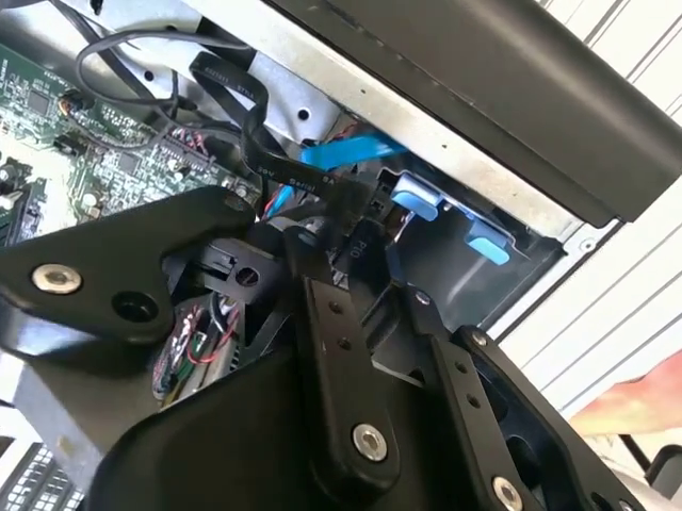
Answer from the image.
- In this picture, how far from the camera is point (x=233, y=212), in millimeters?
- 109 millimeters
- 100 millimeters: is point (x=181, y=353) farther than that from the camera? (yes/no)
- yes
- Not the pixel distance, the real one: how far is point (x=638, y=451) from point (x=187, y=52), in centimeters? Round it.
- 113 centimeters
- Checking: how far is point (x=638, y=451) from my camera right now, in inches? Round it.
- 35 inches
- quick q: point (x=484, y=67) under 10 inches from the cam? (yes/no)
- yes
